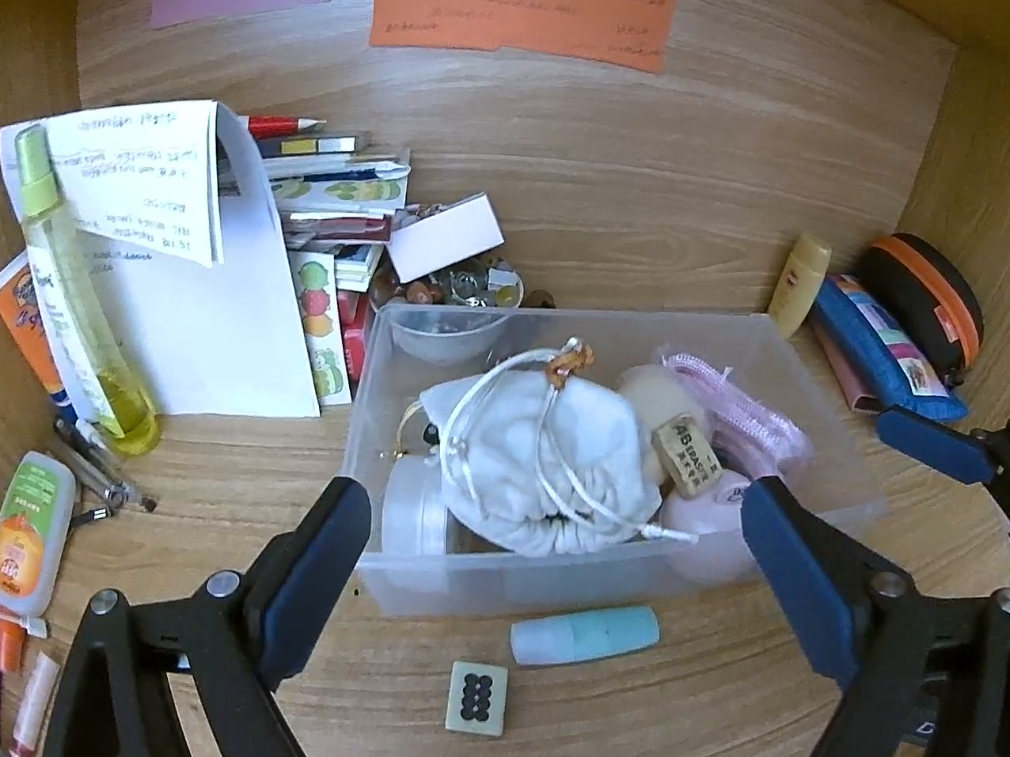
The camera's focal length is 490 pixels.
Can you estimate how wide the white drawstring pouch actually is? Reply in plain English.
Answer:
In reality, the white drawstring pouch is 7.3 centimetres wide.
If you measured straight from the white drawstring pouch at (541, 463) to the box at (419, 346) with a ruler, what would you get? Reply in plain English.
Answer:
The direct distance between the white drawstring pouch at (541, 463) and the box at (419, 346) works out to 16.9 centimetres.
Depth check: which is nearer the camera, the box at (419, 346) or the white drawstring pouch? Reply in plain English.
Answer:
Measured from the camera, the closer of the box at (419, 346) and the white drawstring pouch is the white drawstring pouch.
